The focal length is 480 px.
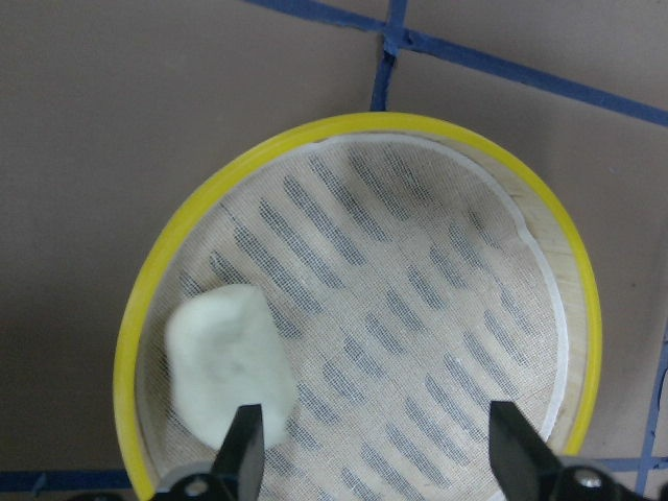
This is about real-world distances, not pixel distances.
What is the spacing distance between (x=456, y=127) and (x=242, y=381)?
0.15 metres

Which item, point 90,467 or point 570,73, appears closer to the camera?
point 90,467

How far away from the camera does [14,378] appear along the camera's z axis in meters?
0.22

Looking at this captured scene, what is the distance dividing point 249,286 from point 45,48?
13.4 centimetres

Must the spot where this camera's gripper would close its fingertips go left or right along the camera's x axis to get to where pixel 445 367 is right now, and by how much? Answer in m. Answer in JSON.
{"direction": "right", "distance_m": 0.047}

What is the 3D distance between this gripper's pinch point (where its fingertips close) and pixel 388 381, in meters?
0.10

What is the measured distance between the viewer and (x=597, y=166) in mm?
303

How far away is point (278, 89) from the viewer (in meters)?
0.24

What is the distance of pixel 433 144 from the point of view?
0.787 feet

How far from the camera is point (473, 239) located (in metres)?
0.26

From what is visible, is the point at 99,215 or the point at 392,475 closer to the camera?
the point at 99,215

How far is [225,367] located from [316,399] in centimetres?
5.2

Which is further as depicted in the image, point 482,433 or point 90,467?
point 482,433

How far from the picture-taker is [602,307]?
31.7cm

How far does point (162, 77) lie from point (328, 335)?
14.5 centimetres

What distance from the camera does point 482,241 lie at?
10.24 inches

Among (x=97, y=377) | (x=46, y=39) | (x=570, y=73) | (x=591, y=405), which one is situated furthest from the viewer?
(x=570, y=73)

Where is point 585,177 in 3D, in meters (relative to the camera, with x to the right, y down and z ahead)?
(0.155, -0.046, 0.301)

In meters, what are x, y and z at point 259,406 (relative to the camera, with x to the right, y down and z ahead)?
(-0.023, 0.046, 0.146)

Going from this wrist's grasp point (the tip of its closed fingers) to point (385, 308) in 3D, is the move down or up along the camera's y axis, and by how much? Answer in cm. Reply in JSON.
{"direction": "up", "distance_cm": 2.8}

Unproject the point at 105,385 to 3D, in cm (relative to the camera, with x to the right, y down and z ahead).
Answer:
(-11.0, 6.3, 23.0)

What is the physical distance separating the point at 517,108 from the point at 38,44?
0.24m

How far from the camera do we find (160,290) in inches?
8.13

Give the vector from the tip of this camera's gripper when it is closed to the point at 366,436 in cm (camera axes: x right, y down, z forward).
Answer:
(0.3, 3.9, 9.2)

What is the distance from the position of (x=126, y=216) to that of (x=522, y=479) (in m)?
0.19

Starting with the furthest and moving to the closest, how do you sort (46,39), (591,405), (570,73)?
(570,73)
(591,405)
(46,39)

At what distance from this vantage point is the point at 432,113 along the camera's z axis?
26.4cm
